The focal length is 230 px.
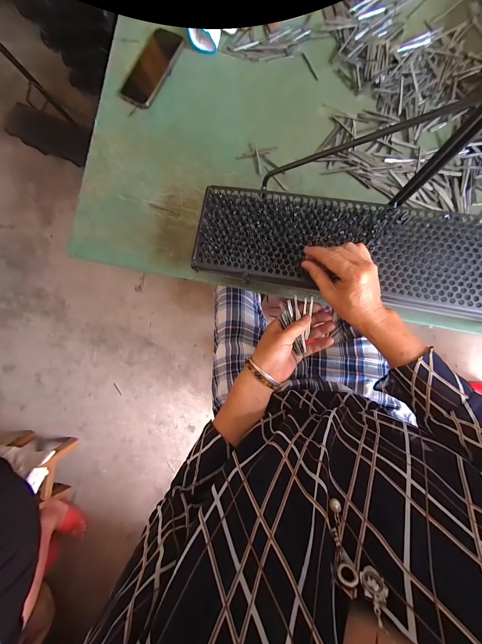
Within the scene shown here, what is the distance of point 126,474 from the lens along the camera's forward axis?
1.171m

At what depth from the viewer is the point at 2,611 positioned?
0.742 m

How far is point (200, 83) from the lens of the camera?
49.1 cm

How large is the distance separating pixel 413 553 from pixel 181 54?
2.776 feet

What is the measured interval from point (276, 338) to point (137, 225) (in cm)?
38.5

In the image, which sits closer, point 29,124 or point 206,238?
point 206,238

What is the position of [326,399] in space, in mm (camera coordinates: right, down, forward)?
(148, 134, 405)

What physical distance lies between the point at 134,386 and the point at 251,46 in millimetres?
1240

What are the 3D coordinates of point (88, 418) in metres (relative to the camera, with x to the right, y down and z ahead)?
(-0.788, 0.500, 1.202)

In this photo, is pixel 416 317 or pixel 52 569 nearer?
pixel 416 317

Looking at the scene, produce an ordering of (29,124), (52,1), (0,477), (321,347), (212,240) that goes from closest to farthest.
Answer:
(321,347) → (212,240) → (0,477) → (52,1) → (29,124)

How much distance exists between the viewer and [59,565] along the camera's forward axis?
115.2cm

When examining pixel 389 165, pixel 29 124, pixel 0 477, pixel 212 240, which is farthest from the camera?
pixel 29 124

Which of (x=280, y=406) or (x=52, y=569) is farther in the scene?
(x=52, y=569)

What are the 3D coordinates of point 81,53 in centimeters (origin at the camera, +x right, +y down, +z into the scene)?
(-74.5, -125.7, 109.0)

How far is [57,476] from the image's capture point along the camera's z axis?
1.132 m

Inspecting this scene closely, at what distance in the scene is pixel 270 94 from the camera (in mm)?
476

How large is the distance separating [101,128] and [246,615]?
77.8 centimetres

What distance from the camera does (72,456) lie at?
1.163 metres

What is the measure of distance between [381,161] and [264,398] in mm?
476

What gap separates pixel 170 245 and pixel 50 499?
4.573 ft

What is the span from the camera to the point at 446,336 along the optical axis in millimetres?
964

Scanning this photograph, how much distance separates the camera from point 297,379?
457 mm
